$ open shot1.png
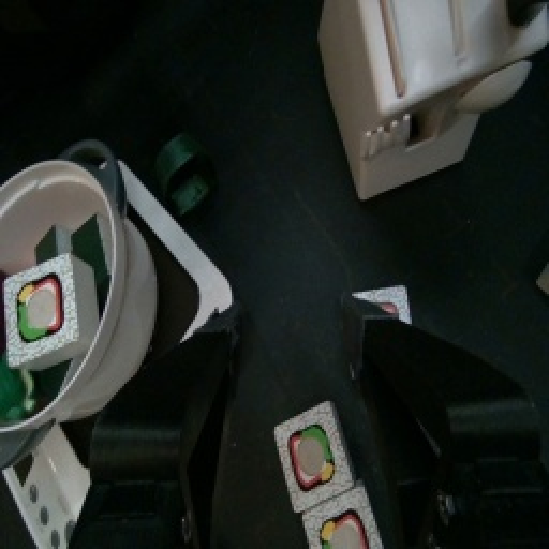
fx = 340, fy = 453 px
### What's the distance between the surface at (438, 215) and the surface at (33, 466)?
approximately 29.3 cm

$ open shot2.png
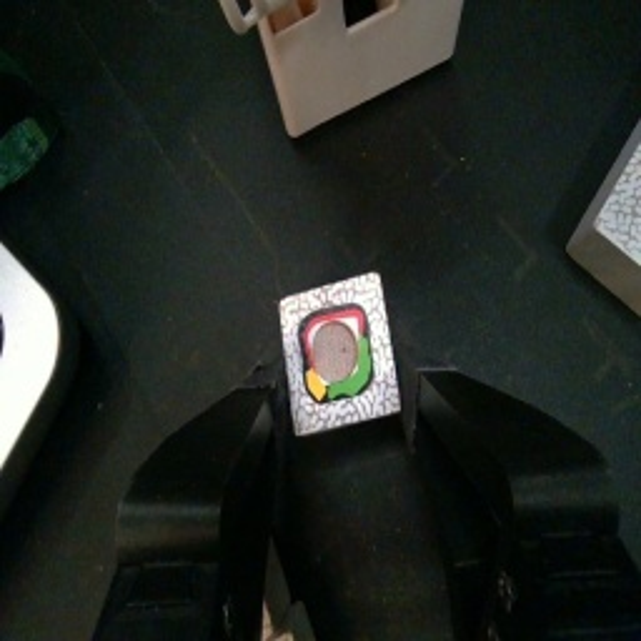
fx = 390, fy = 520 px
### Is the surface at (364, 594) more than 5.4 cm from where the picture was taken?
yes

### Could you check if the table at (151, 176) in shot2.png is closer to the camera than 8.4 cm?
no

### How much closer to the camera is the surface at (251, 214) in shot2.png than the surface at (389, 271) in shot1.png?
6.0 cm

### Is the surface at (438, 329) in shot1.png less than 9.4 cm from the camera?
no

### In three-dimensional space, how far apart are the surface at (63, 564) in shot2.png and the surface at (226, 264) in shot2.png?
approximately 10.5 cm

